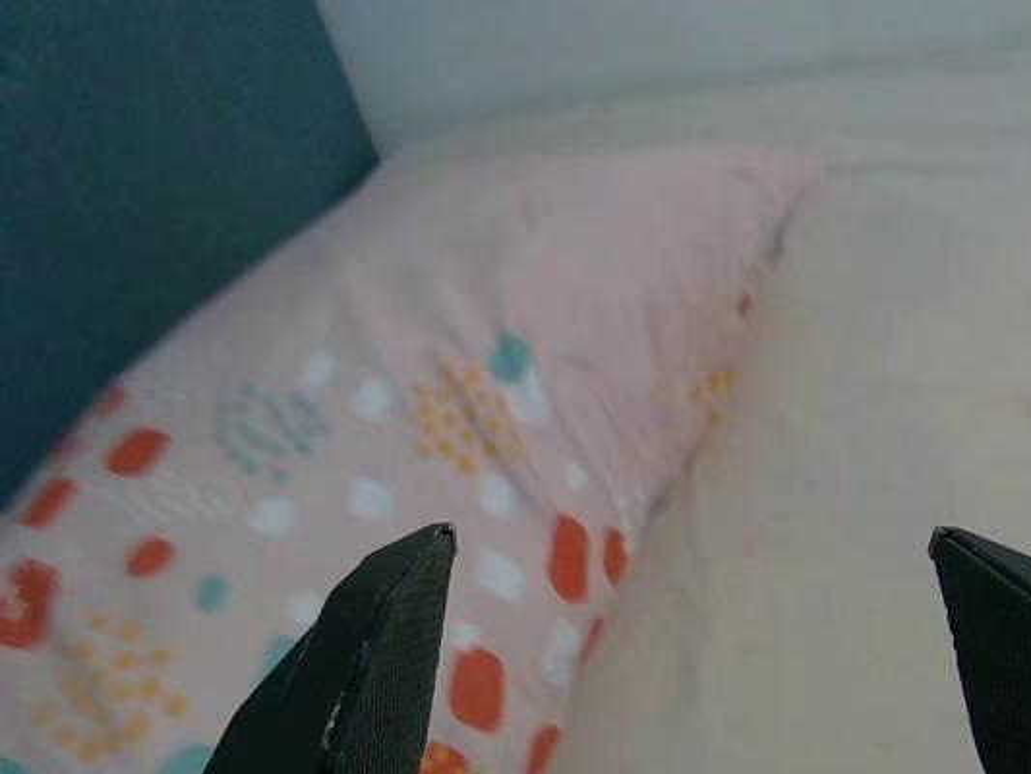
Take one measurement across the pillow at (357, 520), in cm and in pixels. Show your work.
Physical span: about 29.0 cm
Opposite edges: (101, 400), (597, 632)
Apparent span = sqrt((597 - 101)^2 + (632 - 400)^2) = 548 px
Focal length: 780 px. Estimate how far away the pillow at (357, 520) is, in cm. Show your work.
Depth = focal length * physical span / apparent span = 780 * 29.0 / 548 = 41.3 cm
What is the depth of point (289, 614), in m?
0.314
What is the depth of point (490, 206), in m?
0.475
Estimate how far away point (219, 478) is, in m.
0.351
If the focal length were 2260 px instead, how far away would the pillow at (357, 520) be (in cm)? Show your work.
Depth = focal length * physical span / apparent span = 2260 * 29.0 / 548 = 119.6 cm
